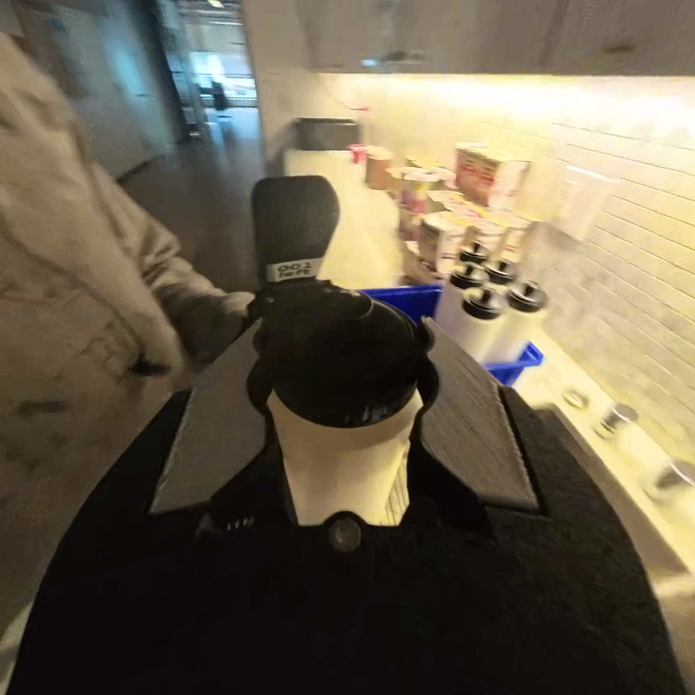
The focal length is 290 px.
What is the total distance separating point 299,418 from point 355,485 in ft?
0.15

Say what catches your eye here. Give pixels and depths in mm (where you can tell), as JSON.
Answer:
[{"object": "blue bin", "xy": [507, 374]}, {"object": "desk", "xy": [376, 240], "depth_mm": 1118}, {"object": "white sticker", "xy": [295, 270], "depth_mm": 201}]

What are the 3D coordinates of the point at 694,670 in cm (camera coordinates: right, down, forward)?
(46.1, 43.1, 38.8)

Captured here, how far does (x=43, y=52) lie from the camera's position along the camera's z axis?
3.31 m

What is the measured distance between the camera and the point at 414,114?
133.1 cm

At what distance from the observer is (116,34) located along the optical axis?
4.76 meters

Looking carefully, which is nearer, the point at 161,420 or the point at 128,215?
the point at 161,420

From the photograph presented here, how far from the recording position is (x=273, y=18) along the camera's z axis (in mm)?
2132

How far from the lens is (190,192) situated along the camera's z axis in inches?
169.00

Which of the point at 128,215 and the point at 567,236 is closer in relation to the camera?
the point at 128,215

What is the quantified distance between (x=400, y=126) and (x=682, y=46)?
1634 millimetres

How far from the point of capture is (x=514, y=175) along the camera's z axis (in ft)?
2.39

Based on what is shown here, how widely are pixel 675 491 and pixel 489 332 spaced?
0.34m

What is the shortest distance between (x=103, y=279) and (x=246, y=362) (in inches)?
7.61

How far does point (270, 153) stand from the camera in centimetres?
265.2

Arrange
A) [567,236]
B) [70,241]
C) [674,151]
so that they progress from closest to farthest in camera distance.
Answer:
1. [70,241]
2. [674,151]
3. [567,236]

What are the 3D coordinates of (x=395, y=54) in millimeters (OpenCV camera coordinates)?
(101, -621, 618)

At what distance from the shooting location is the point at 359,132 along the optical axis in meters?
2.34
